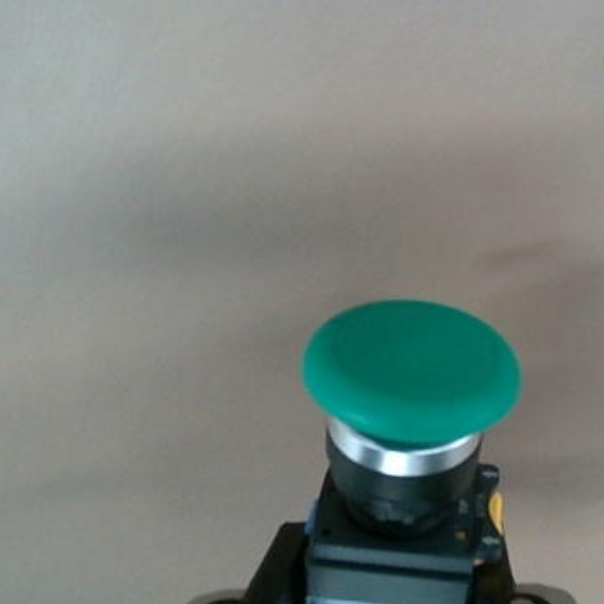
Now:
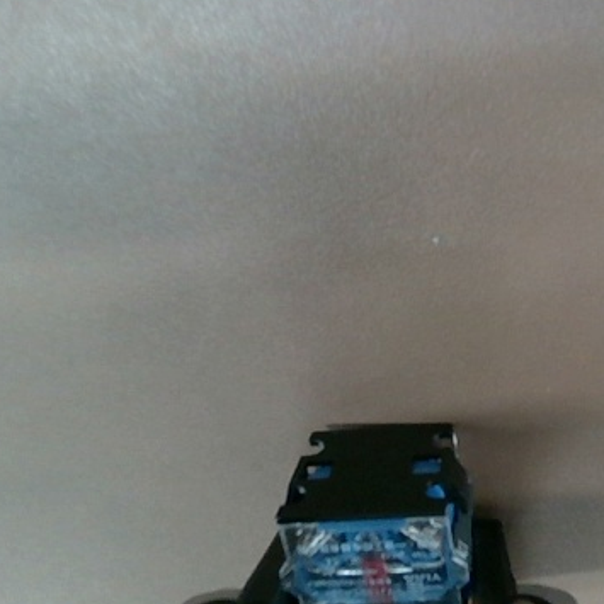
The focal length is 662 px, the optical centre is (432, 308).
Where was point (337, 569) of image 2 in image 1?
moved
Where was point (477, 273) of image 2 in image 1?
out of view
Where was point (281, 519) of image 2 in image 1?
moved
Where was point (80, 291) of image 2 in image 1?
out of view
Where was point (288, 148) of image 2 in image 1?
out of view
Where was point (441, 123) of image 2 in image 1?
out of view
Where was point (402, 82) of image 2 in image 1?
out of view
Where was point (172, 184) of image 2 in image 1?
out of view
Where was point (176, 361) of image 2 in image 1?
out of view
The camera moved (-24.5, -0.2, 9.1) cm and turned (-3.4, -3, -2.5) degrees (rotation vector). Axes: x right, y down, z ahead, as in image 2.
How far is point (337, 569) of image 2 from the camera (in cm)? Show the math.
Match in image 1: it moved, so can't triangulate
Depth ≈ 12.2 cm
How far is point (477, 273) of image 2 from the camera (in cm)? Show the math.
Match in image 1: out of view, so can't triangulate
Depth ≈ 12.6 cm
